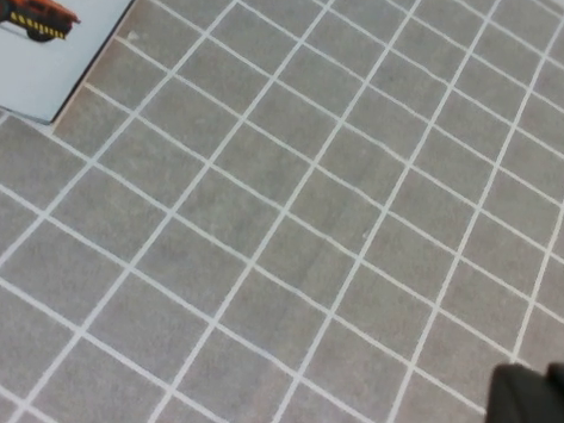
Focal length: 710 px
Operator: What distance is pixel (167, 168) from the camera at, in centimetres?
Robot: 37.6 cm
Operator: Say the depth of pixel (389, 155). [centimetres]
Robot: 43.3 cm
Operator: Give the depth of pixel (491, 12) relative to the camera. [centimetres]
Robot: 53.3 cm
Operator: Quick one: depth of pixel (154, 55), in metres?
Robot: 0.410 m
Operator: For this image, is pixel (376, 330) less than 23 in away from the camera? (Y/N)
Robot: Y
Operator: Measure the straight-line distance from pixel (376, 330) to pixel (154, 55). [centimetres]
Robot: 19.8 cm
